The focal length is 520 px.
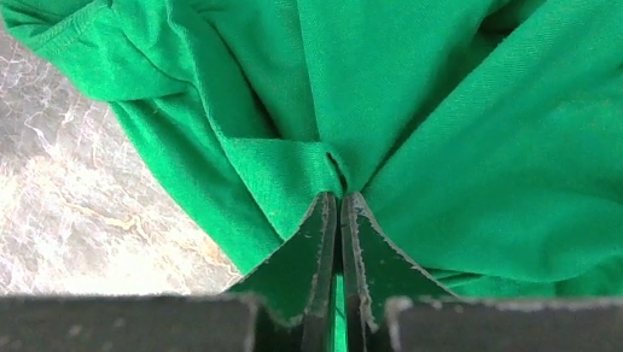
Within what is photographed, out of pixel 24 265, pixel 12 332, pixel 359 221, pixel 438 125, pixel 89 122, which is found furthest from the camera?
pixel 24 265

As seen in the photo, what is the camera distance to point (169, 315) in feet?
0.116

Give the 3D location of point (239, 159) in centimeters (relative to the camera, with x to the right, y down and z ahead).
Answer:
(-2.7, -0.7, 20.0)

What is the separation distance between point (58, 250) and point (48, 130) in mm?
66

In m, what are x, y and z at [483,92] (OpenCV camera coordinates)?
(0.061, -0.030, 0.180)

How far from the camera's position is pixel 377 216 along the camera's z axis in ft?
0.659

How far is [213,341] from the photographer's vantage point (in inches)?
1.34

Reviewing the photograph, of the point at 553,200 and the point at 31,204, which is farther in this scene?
the point at 31,204

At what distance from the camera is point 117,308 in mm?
36

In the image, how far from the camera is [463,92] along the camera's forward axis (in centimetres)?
18.1

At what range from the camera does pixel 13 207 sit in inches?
12.16

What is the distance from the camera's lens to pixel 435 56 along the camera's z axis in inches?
7.63

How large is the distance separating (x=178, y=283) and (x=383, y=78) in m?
0.155

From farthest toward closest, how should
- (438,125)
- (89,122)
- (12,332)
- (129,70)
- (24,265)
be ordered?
1. (24,265)
2. (89,122)
3. (129,70)
4. (438,125)
5. (12,332)

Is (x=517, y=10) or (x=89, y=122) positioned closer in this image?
(x=517, y=10)

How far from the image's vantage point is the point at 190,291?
0.902 feet

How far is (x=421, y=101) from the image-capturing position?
7.74 inches

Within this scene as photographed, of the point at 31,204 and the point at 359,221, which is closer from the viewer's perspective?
the point at 359,221

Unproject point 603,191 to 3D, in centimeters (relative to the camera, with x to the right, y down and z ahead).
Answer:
(11.2, 0.6, 19.3)

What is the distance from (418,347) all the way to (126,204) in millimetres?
271

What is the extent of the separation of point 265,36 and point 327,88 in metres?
0.047

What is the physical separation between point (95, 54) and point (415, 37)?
0.474 ft

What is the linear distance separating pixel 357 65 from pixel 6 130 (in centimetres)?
21.9
